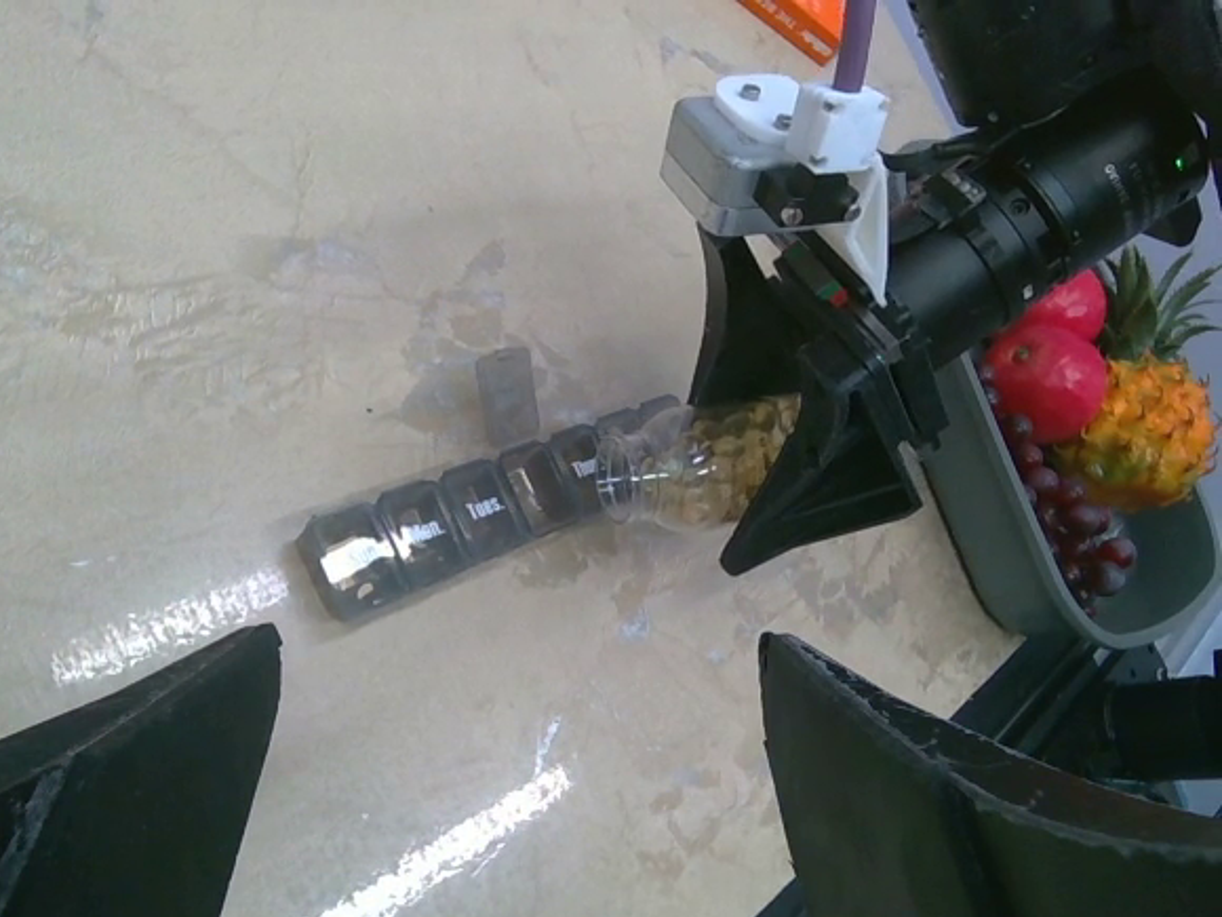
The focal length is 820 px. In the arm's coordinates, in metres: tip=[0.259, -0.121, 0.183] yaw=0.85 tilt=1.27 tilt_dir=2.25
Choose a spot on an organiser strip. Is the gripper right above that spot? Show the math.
Organiser strip: pixel (432, 530)
Going straight down, the gripper lands at: (298, 743)
Gap right in the image ~ 0.037 m
Gap up in the image ~ 0.079 m
Image right, in the arm's axes = (cos(yaw), sin(yaw)) = (cos(0.85), sin(0.85)) = (0.660, 0.751)
Image up, in the arm's axes = (-sin(yaw), cos(yaw)) = (-0.751, 0.660)
Move = gap right * image right + gap up * image up = 0.037 * (0.660, 0.751) + 0.079 * (-0.751, 0.660) = (-0.035, 0.080) m
Target = tip + move = (0.259, -0.121) + (-0.035, 0.080) = (0.224, -0.041) m
Length of the move = sqrt((-0.035)**2 + 0.080**2) = 0.087 m
Lined up (within 0.02 m)? 0.087 >= 0.02, so no
